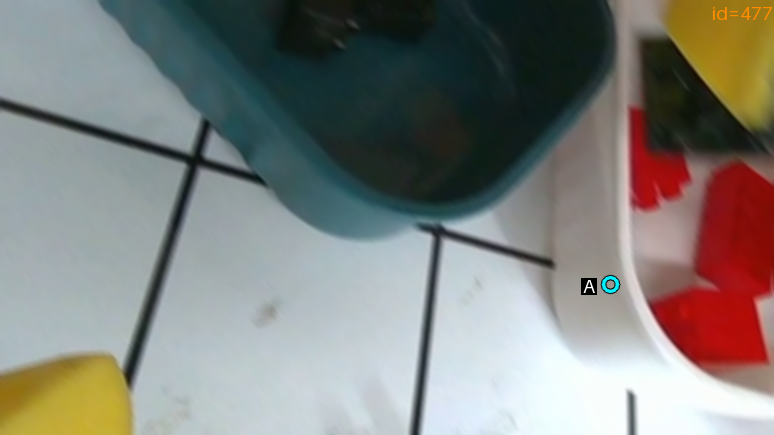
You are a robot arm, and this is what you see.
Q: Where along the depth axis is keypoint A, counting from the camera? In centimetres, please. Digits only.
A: 27.5
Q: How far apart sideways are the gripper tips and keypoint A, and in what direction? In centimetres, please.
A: 4.4 to the right
